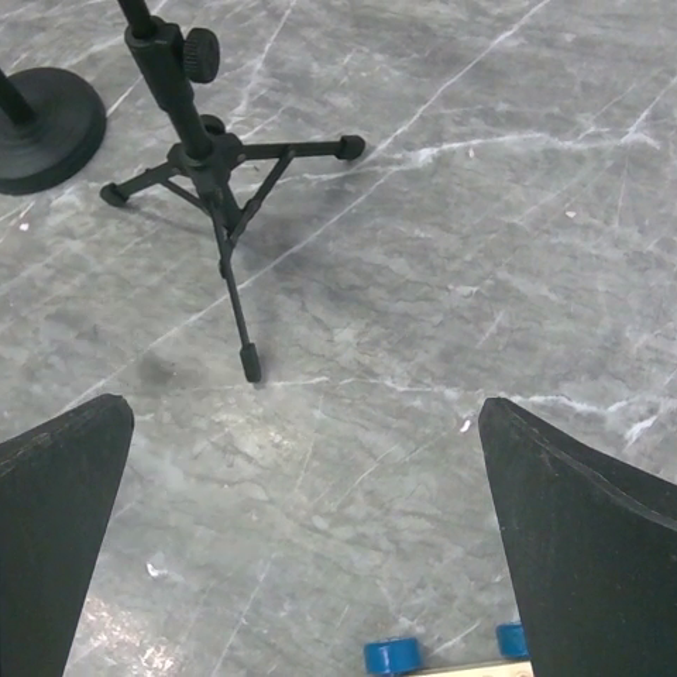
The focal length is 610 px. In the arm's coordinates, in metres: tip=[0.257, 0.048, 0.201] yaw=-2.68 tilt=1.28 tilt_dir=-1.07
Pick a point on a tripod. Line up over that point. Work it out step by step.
Tripod: pixel (178, 57)
Going straight down, the gripper lands at: (359, 515)
Gap right in the picture: about -0.063 m
Gap up in the picture: about 0.169 m
Picture right, in the arm's axes = (cos(yaw), sin(yaw)) = (cos(-2.68), sin(-2.68)) = (-0.895, -0.445)
Picture up, in the arm's axes = (-sin(yaw), cos(yaw)) = (0.445, -0.895)
Move = gap right * picture right + gap up * picture up = -0.063 * (-0.895, -0.445) + 0.169 * (0.445, -0.895) = (0.132, -0.123) m
Goal = tip + move = (0.257, 0.048) + (0.132, -0.123) = (0.389, -0.075) m
Length of the move = sqrt(0.132^2 + (-0.123)^2) = 0.180 m
Lined up before moving (within 0.02 m)? 0.180 >= 0.02, so no
